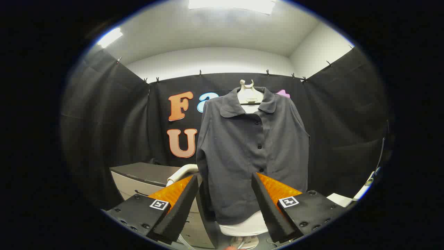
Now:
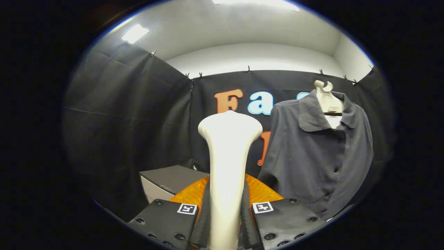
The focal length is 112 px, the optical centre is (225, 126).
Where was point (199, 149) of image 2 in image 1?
[158, 148]
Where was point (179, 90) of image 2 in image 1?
[138, 94]
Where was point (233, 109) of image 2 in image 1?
[185, 109]
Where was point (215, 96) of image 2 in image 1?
[169, 98]
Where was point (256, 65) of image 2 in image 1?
[209, 68]
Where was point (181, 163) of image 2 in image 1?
[144, 161]
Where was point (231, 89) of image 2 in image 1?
[183, 92]
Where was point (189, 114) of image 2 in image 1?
[147, 116]
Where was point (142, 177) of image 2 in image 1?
[112, 172]
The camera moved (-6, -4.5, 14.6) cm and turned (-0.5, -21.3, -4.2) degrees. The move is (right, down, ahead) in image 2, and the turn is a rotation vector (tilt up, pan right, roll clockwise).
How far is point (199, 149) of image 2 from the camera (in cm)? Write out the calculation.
Match in image 1: (158, 148)
Lens distortion: too large to triangulate
Estimated depth ≈ 109.6 cm
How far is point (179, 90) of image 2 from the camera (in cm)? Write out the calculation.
Match in image 1: (138, 94)
Lens distortion: too large to triangulate
Estimated depth ≈ 100.8 cm
